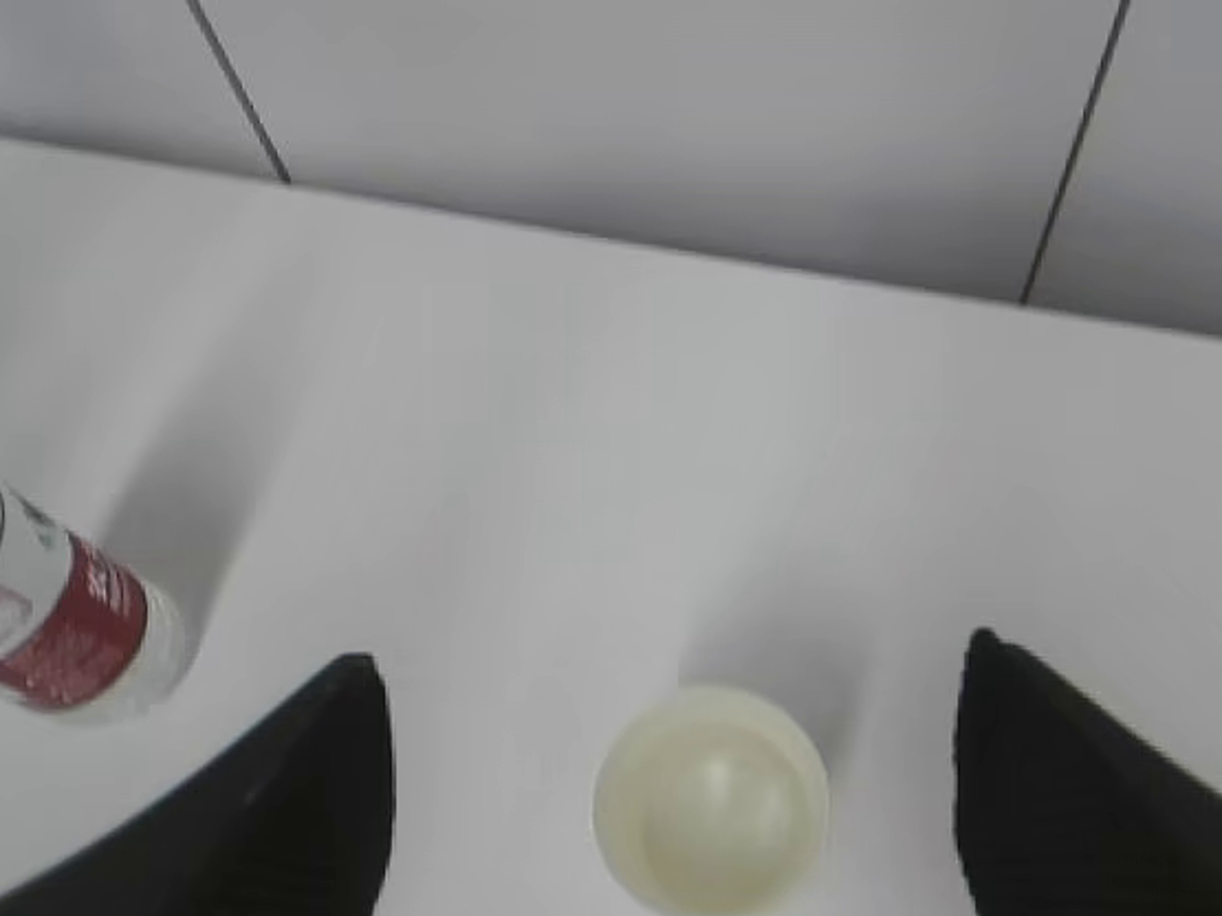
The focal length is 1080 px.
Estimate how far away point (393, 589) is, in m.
0.47
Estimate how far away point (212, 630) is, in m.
0.47
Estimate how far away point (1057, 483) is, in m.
0.47
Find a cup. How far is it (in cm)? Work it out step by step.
Position in the image: (712, 804)
Edge pixels: (627, 891), (795, 723)
Size in pixels = √((795 - 627)² + (891 - 723)²) = 238 px
Real size ≈ 7.5 cm
Distance = focal length × real size / size in pixels = 1080 × 7.5 / 238 = 34.0 cm
